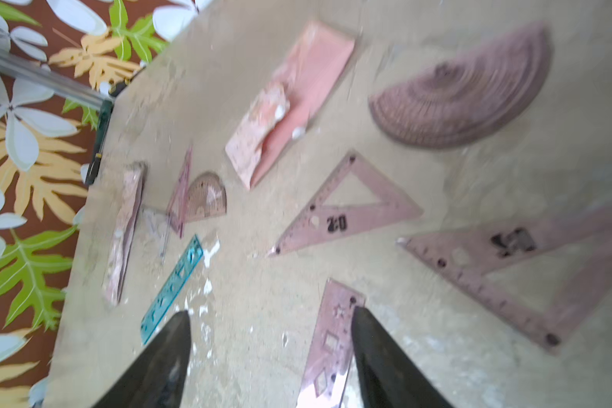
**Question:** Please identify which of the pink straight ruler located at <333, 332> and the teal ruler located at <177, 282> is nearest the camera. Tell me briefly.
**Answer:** The pink straight ruler, by the look of it.

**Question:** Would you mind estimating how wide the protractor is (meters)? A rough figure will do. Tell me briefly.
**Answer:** roughly 0.05 m

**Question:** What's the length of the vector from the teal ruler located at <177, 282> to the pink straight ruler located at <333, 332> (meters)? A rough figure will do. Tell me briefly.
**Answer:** Close to 0.21 m.

